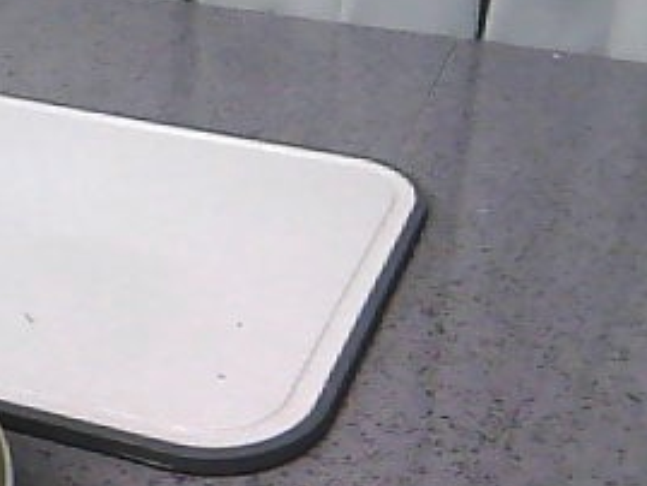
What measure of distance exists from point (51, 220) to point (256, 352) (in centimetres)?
13.4

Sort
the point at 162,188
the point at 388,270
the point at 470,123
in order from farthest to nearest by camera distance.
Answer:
the point at 470,123 → the point at 162,188 → the point at 388,270

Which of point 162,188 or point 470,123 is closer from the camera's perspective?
point 162,188

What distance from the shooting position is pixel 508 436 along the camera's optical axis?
1.366 ft

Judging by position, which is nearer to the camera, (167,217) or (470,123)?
(167,217)

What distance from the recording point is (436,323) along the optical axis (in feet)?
1.562

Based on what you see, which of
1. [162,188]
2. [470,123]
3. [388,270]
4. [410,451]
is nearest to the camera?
[410,451]

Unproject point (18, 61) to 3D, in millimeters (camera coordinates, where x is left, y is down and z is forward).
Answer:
(180, -107, 691)

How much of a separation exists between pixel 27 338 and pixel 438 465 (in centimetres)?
16.0

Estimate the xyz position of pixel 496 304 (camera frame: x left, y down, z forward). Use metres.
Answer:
(-0.070, 0.025, 0.492)

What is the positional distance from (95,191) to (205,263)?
8.4 centimetres

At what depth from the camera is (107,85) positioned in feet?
2.189

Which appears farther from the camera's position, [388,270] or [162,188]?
[162,188]

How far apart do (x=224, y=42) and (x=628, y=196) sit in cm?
27.6

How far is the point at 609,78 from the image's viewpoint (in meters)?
0.720

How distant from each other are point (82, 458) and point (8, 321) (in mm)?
82

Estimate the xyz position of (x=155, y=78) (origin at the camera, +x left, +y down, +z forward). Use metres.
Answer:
(0.097, -0.095, 0.682)

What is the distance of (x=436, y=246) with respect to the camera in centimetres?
53.1

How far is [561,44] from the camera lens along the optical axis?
75.8 cm

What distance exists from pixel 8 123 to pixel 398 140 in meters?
0.202

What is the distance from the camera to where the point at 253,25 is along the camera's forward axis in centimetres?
76.8

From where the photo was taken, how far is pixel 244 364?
1.418 ft

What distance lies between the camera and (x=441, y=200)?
570mm
